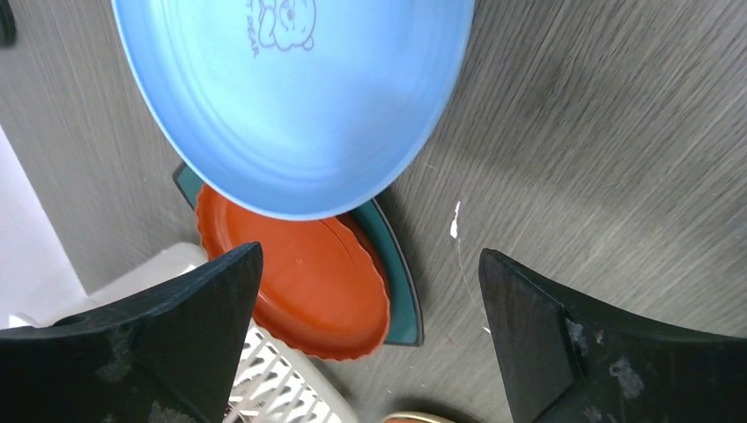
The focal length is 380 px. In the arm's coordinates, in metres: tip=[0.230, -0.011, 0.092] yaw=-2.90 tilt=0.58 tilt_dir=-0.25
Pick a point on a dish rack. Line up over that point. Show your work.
Dish rack: at (284, 392)
Where the gripper would land: (445, 167)
Gap right in the picture ≈ -0.144 m
Gap up in the picture ≈ -0.315 m
Picture right, in the arm's axes = (cos(yaw), sin(yaw)) = (cos(-2.90), sin(-2.90)) = (-0.971, -0.239)
Picture up, in the arm's axes = (-sin(yaw), cos(yaw)) = (0.239, -0.971)
Move = gap right · picture right + gap up · picture up = -0.144 · (-0.971, -0.239) + (-0.315) · (0.239, -0.971) = (0.065, 0.340) m
Goal = tip + move = (0.230, -0.011) + (0.065, 0.340) = (0.295, 0.329) m
Distance to move = √(0.065² + 0.340²) = 0.346 m
Already lined up (within 0.02 m)? 0.346 ≥ 0.02, so no
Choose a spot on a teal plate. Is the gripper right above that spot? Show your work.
Teal plate: at (405, 326)
Where the gripper would land: (445, 167)
Gap right in the picture ≈ -0.006 m
Gap up in the picture ≈ -0.114 m
Picture right, in the arm's axes = (cos(yaw), sin(yaw)) = (cos(-2.90), sin(-2.90)) = (-0.971, -0.239)
Picture up, in the arm's axes = (-sin(yaw), cos(yaw)) = (0.239, -0.971)
Move = gap right · picture right + gap up · picture up = -0.006 · (-0.971, -0.239) + (-0.114) · (0.239, -0.971) = (-0.021, 0.112) m
Goal = tip + move = (0.230, -0.011) + (-0.021, 0.112) = (0.209, 0.101) m
Distance to move = √((-0.021)² + 0.112²) = 0.114 m
Lined up (within 0.02 m)? 0.114 ≥ 0.02, so no
